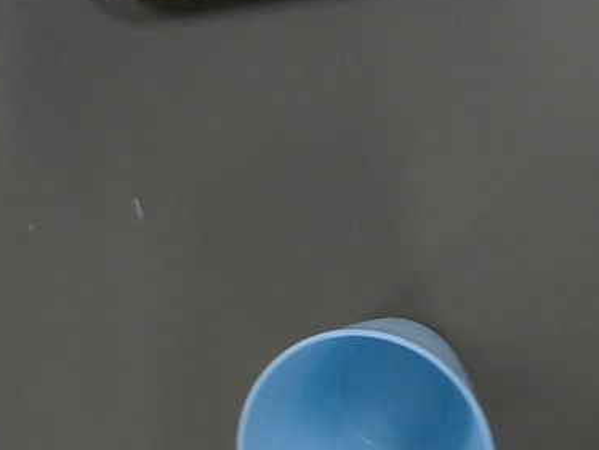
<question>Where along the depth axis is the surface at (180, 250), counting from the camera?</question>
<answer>~32.4 cm.</answer>
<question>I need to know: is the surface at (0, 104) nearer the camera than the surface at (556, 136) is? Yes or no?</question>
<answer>No.</answer>
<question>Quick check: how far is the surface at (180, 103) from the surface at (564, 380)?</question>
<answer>~19.5 cm.</answer>
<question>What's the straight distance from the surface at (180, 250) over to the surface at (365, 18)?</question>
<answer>~12.6 cm.</answer>
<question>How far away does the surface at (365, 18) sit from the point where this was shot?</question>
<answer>~29.9 cm.</answer>
